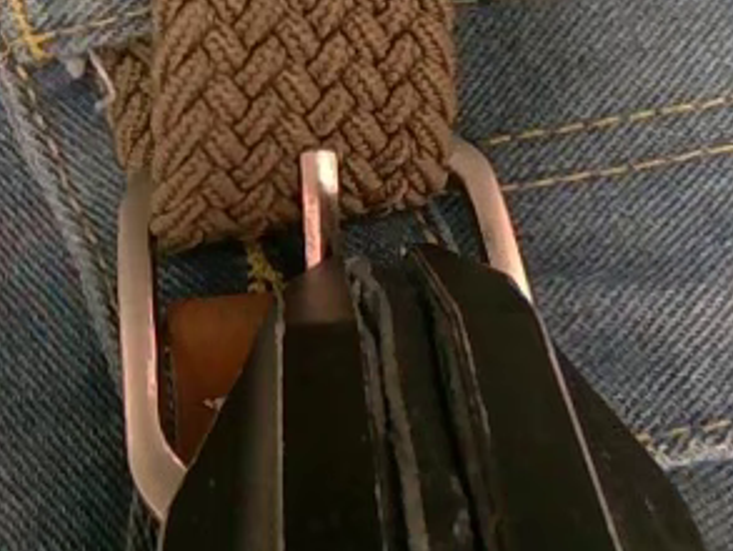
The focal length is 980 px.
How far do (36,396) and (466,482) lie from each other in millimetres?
61

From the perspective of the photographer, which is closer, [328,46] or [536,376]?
[536,376]

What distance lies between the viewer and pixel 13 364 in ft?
0.361

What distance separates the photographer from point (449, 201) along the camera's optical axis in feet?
0.347

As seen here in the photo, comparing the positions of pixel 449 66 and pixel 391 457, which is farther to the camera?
pixel 449 66

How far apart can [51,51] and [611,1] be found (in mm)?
66

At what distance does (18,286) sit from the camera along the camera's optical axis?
0.370ft

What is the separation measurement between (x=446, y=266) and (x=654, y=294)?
3.1 cm

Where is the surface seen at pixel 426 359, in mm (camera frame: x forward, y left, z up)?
(76, -4, -6)

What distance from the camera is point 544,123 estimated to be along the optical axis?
0.112 meters

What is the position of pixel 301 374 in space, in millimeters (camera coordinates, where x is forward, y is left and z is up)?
(70, 5, -7)

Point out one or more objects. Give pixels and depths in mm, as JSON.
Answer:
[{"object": "silver buckle", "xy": [151, 394], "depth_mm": 94}]

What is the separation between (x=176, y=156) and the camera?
95mm

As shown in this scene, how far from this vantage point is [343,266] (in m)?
0.089

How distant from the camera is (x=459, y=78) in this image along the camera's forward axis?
0.114 m

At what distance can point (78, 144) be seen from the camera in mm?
111
